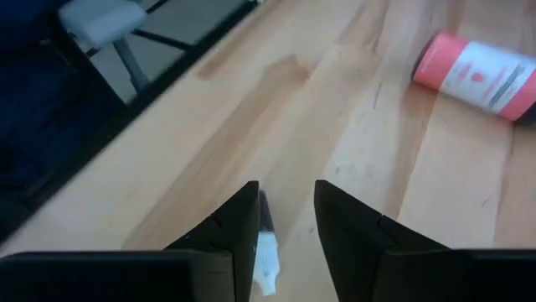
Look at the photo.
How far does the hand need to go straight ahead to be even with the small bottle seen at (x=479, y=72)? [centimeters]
7.4 cm.

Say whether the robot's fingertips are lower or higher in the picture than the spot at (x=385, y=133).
Lower.

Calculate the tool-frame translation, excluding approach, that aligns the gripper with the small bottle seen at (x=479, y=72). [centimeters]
Right 11.8 cm; up 4.2 cm.

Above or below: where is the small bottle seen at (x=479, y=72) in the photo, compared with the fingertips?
Above.

